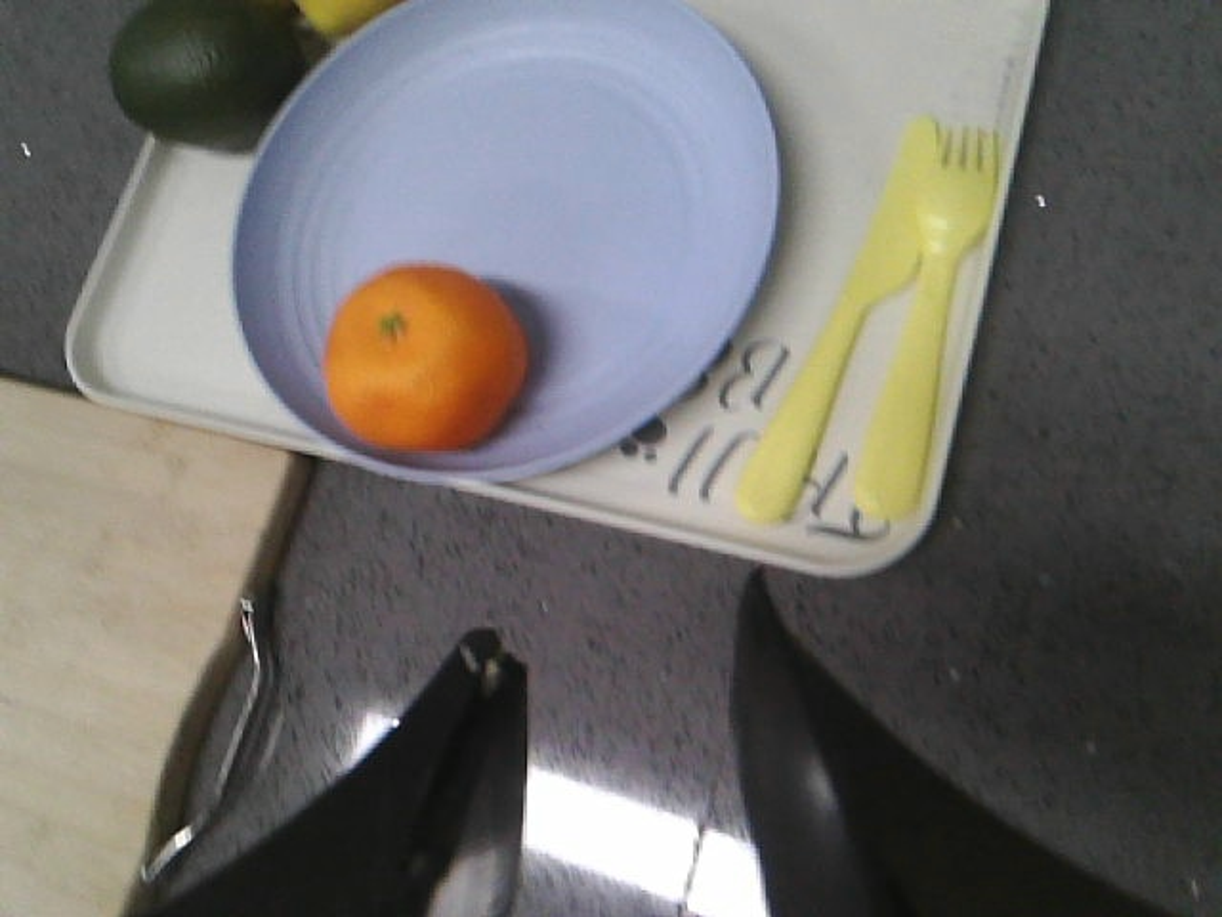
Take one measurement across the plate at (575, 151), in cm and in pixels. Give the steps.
Physical size ≈ 21.8 cm
Opposite edges: (235, 240), (770, 240)
Apparent size = 770 - 235 = 535 px
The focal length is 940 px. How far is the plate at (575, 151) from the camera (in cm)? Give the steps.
Depth = focal length × physical size / apparent size = 940 × 21.8 / 535 = 38.3 cm
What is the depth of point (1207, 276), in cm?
32.4
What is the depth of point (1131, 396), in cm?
32.0
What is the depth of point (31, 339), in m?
0.442
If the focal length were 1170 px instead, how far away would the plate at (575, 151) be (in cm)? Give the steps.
Depth = focal length × physical size / apparent size = 1170 × 21.8 / 535 = 47.7 cm
